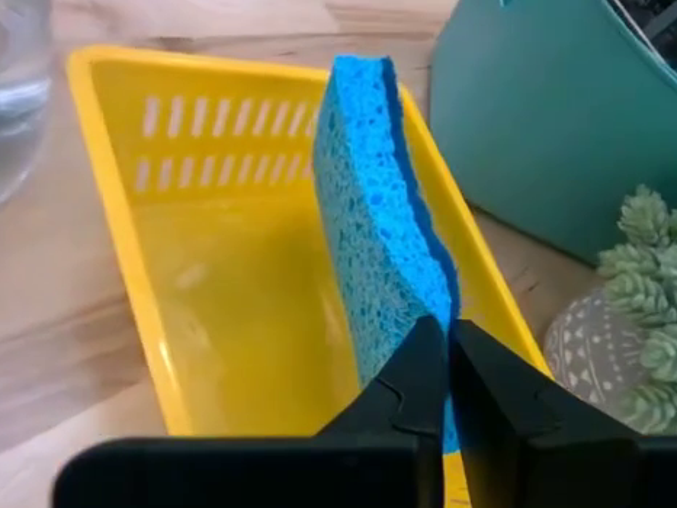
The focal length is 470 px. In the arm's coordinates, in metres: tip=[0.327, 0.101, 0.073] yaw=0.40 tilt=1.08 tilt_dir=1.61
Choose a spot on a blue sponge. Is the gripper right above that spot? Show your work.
Blue sponge: at (392, 261)
Where the gripper would land: (314, 423)
Offset right in the image: about -0.018 m (measured in the arm's xy plane; from this camera angle, the point appears right of the landing spot)
Offset up in the image: about 0.015 m
Image right, in the arm's axes = (cos(yaw), sin(yaw)) = (cos(0.40), sin(0.40)) = (0.921, 0.389)
Image up, in the arm's axes = (-sin(yaw), cos(yaw)) = (-0.389, 0.921)
Move = offset right * image right + offset up * image up = -0.018 * (0.921, 0.389) + 0.015 * (-0.389, 0.921) = (-0.022, 0.007) m
Target = tip + move = (0.327, 0.101) + (-0.022, 0.007) = (0.305, 0.108) m
Distance to move = sqrt((-0.022)^2 + 0.007^2) = 0.023 m
Lined up (within 0.02 m)? 0.023 >= 0.02, so no
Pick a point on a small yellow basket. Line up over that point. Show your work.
Small yellow basket: at (198, 124)
Where the gripper would land: (314, 423)
Offset right in the image: about -0.067 m
Offset up in the image: about 0.074 m
Image right, in the arm's axes = (cos(yaw), sin(yaw)) = (cos(0.40), sin(0.40)) = (0.921, 0.389)
Image up, in the arm's axes = (-sin(yaw), cos(yaw)) = (-0.389, 0.921)
Move = offset right * image right + offset up * image up = -0.067 * (0.921, 0.389) + 0.074 * (-0.389, 0.921) = (-0.090, 0.042) m
Target = tip + move = (0.327, 0.101) + (-0.090, 0.042) = (0.237, 0.143) m
Distance to move = sqrt((-0.090)^2 + 0.042^2) = 0.099 m
Lined up already (within 0.02 m)? 0.099 >= 0.02, so no
